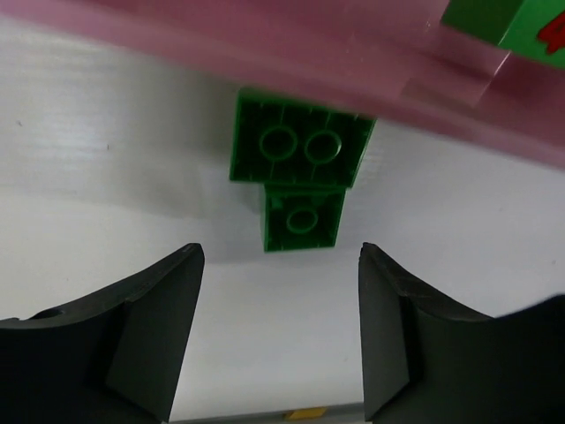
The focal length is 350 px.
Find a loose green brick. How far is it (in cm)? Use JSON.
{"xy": [300, 163], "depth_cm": 12.9}
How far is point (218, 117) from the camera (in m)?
0.130
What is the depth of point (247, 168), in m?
0.125
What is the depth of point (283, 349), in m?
0.246
